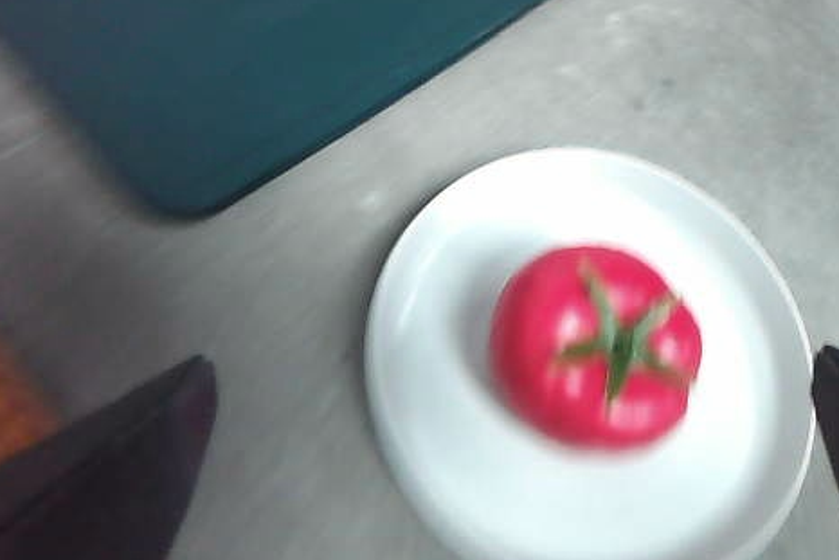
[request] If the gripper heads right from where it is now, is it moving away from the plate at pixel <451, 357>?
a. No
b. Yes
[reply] b. Yes
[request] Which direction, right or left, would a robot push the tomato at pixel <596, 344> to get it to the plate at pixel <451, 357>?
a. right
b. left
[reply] b. left
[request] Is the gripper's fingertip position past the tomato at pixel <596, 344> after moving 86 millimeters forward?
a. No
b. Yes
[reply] a. No
